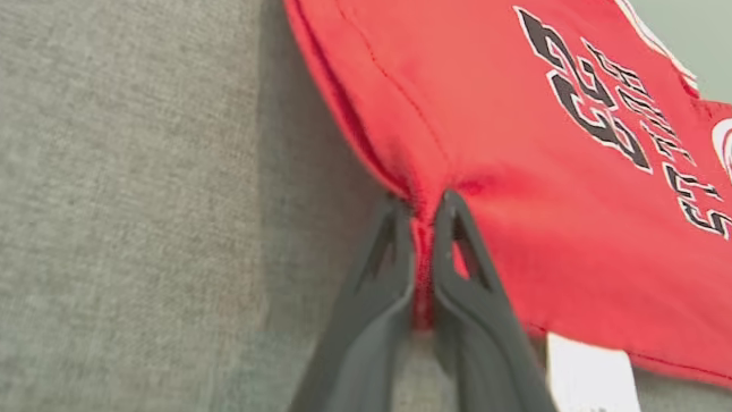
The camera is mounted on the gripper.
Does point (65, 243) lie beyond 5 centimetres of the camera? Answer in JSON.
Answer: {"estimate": true}
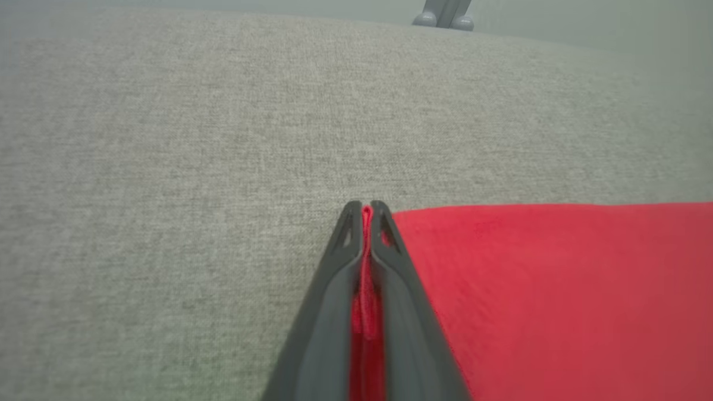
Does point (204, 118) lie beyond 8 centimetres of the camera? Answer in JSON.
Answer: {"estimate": true}
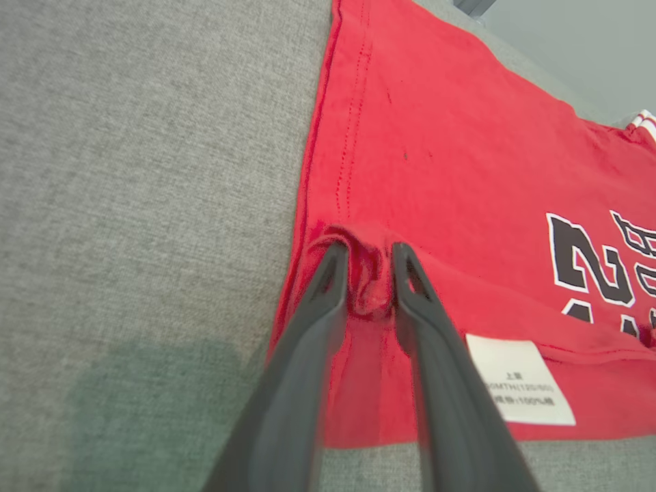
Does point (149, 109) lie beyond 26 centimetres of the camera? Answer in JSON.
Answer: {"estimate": false}
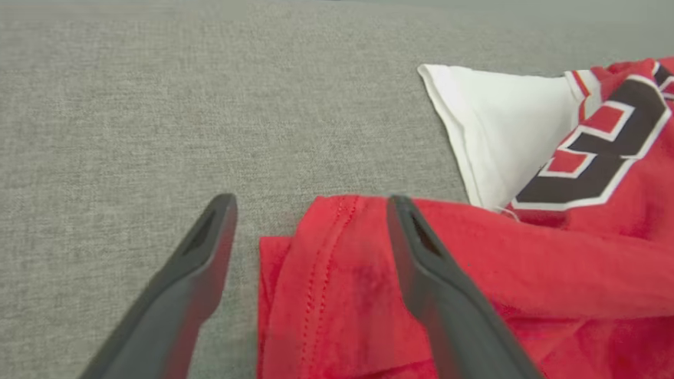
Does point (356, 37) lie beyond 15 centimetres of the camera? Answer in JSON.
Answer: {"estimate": true}
